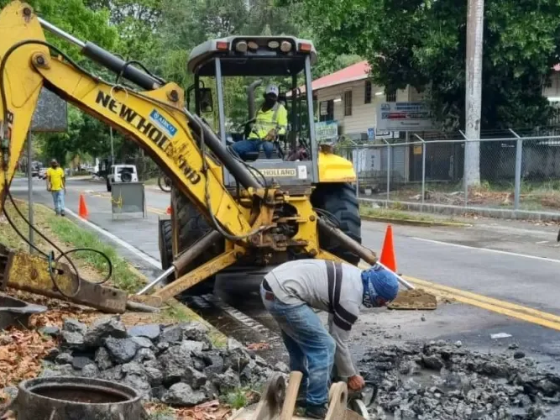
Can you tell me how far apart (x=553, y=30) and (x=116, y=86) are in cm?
1870

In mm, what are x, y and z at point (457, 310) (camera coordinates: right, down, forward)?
(1964, 1107, 8357)

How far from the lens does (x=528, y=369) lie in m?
5.99

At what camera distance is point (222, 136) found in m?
8.84

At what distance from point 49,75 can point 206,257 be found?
2.76 m

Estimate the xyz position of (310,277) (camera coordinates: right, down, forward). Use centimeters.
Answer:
(19, 43, 487)

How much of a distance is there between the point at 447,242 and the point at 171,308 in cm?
860

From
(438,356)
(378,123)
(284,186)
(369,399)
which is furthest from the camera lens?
(378,123)

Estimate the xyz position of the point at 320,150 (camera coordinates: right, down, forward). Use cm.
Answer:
(51, -75, 965)

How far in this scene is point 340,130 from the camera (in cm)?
3972

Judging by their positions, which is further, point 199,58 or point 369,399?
point 199,58

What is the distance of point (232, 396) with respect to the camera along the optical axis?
16.2 ft

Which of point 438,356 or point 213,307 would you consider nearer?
point 438,356

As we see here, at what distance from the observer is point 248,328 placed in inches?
306

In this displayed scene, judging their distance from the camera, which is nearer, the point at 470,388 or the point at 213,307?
the point at 470,388

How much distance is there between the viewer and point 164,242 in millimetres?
10375

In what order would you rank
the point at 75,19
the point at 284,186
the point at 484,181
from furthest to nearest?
the point at 484,181 → the point at 75,19 → the point at 284,186

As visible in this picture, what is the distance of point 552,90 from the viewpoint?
28561 mm

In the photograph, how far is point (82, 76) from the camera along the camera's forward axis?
23.8 ft

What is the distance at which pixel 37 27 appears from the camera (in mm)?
7072

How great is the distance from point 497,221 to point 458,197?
3.16 m

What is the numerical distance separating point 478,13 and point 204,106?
48.8 feet

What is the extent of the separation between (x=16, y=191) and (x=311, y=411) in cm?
3578
